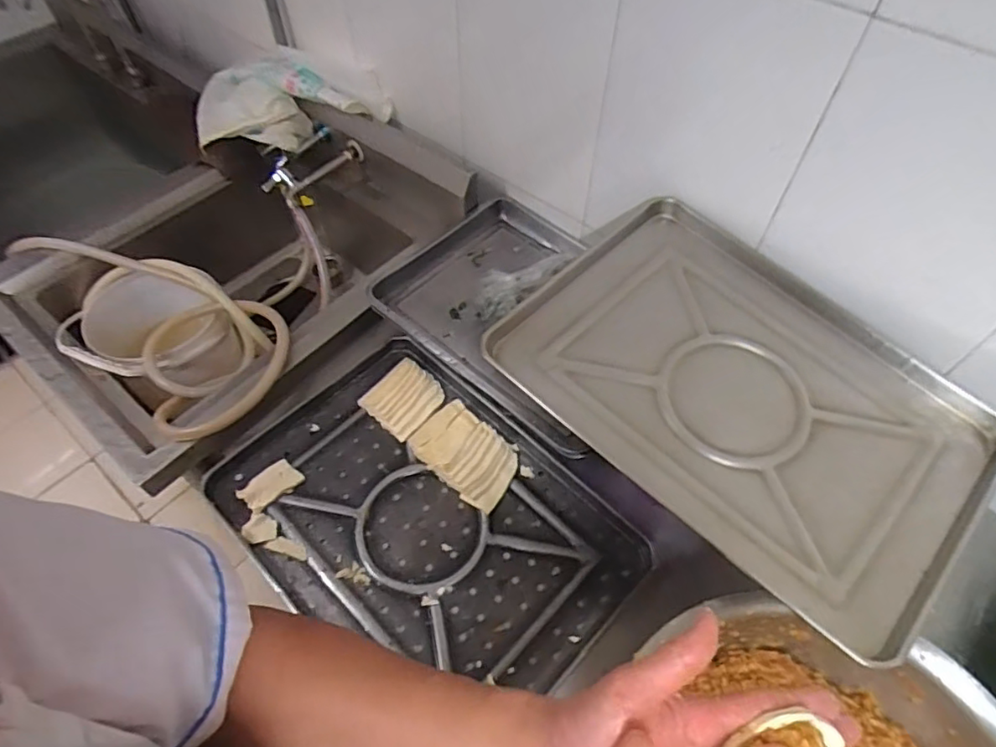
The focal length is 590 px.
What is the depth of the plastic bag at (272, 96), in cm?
120.0
